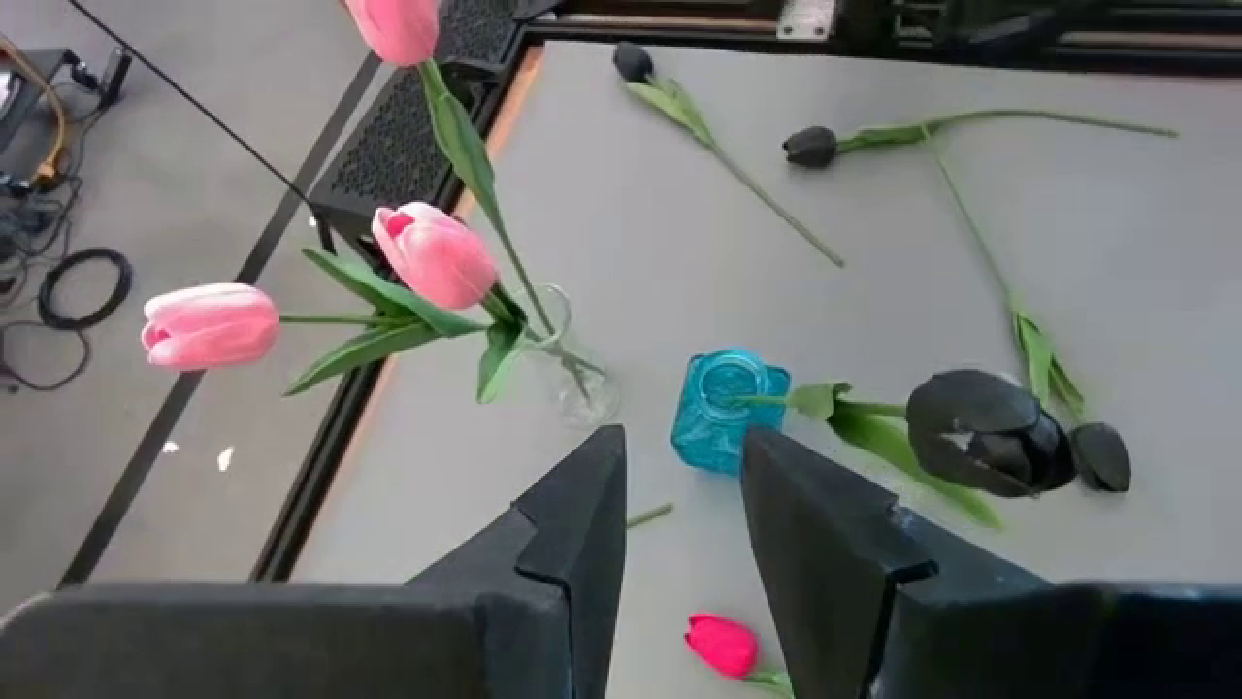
Prompt: After a horizontal flip of the picture, which one should I tell a viewer is the rightmost, the red tulip @ (722, 641) or the pink tulip @ (214, 321)?
Response: the pink tulip

Prompt: If the left and right halves of the photo were swapped, would the black tulip @ (808, 146) end up in the left half?
Response: yes

Prompt: After spinning the image a half circle, would the black tulip @ (808, 146) lie right or left of centre?
Response: left

Prompt: If a horizontal line sweeps up the photo from its bottom edge, which would it touch first, the black tulip @ (808, 146) or the red tulip @ (722, 641)?
Response: the red tulip

